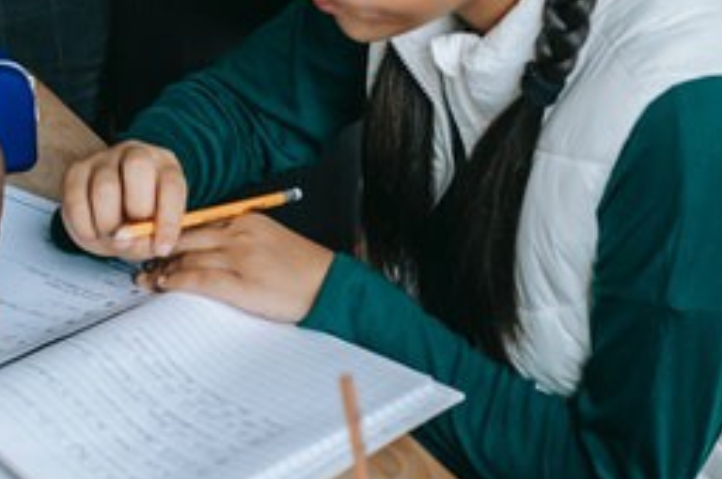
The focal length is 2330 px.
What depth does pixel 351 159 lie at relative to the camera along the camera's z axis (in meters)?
2.14

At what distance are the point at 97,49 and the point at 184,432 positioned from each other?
83 cm

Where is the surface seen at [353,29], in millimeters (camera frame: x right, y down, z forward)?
(-5, -141, 1571)

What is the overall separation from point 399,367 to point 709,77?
27 centimetres

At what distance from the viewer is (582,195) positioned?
4.94 feet

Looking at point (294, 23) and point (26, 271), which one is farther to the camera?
point (294, 23)

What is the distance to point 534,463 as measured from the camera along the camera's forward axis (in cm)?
149

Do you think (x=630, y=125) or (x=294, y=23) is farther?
(x=294, y=23)

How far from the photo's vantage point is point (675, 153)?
56.9 inches

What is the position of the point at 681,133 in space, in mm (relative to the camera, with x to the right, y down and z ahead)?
(199, -66, 1448)

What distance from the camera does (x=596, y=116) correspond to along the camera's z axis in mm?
1491

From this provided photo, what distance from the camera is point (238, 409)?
141 centimetres

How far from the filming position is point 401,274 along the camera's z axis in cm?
179

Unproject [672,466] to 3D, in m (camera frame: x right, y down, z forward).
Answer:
(0.20, 0.14, 1.46)

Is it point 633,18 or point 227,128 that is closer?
point 633,18

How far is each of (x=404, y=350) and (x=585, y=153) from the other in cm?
17

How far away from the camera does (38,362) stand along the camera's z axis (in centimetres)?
143

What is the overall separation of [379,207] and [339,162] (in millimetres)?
344

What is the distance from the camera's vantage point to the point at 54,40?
2126 mm

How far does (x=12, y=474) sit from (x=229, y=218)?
0.91 feet

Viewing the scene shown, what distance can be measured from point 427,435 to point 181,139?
0.40 meters
